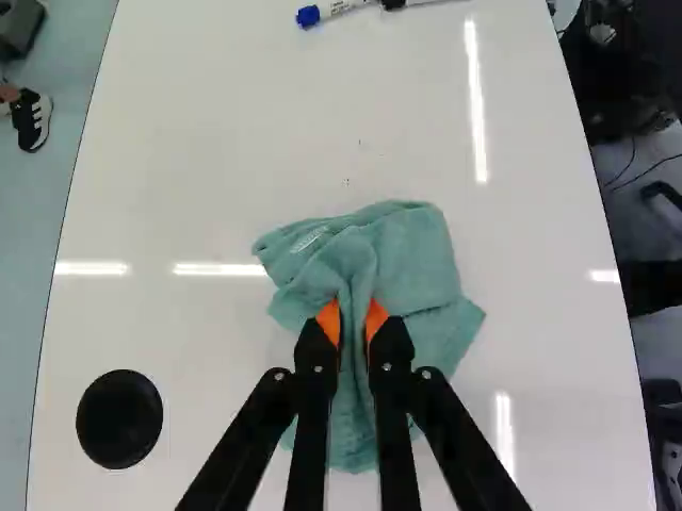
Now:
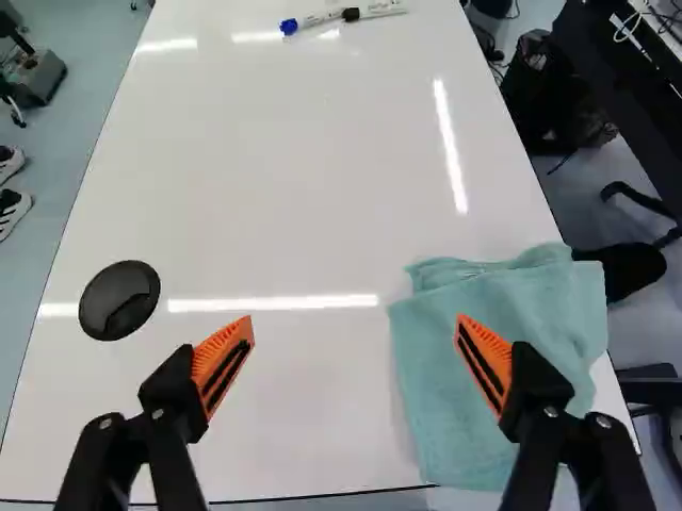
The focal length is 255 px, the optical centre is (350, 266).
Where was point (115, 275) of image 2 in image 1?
[112, 389]
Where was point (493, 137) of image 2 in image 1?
[571, 216]
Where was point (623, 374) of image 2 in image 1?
hidden
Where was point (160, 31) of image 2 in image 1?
[137, 14]
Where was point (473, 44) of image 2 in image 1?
[556, 58]
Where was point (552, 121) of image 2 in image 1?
[606, 107]
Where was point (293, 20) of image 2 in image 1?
[314, 8]
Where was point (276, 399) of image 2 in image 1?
out of view
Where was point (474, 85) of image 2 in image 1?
[553, 129]
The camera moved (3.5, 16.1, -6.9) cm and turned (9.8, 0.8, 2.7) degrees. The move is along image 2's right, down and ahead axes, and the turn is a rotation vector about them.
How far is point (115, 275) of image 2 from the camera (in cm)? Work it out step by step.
In image 1: (112, 389)
Lens distortion: small
Corrected for the turn = (112, 389) rotated by (-9.8, -0.8, -2.7) degrees = (86, 464)
Disparity in y = 464 - 275 = 189 px
Pixels from centre = 464 - 266 = 198 px
Depth = (focal length × move down - pixels from centre × move ahead) / disparity = (255 × 16.1 - 198 × (-6.9)) / 189 = (4105.5 - (-1366.2)) / 189 = 5471.7 / 189 = 29.0 cm
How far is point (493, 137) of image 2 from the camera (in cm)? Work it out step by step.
In image 1: (571, 216)
Lens distortion: small
Corrected for the turn = (571, 216) rotated by (-9.8, -0.8, -2.7) degrees = (559, 251)
Disparity in y = 251 - 137 = 114 px
Pixels from centre = 251 - 266 = -15 px
Depth = (focal length × move down - pixels from centre × move ahead) / disparity = (255 × 16.1 - (-15) × (-6.9)) / 114 = (4105.5 - 103.5) / 114 = 4002 / 114 = 35.1 cm
